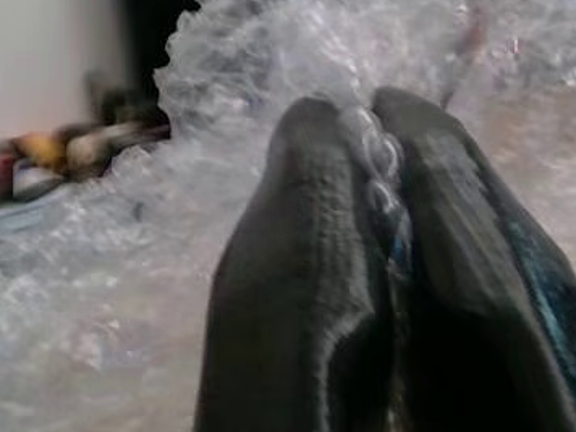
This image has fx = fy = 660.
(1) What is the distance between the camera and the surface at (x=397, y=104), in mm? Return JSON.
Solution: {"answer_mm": 99}
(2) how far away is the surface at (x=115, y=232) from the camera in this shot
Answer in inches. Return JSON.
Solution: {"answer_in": 4.8}
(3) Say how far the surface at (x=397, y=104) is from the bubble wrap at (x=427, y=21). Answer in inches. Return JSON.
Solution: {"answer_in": 0.8}
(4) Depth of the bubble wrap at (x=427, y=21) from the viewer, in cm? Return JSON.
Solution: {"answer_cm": 11.0}
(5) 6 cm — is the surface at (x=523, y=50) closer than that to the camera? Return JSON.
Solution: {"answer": false}
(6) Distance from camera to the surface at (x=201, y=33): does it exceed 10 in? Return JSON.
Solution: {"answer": false}
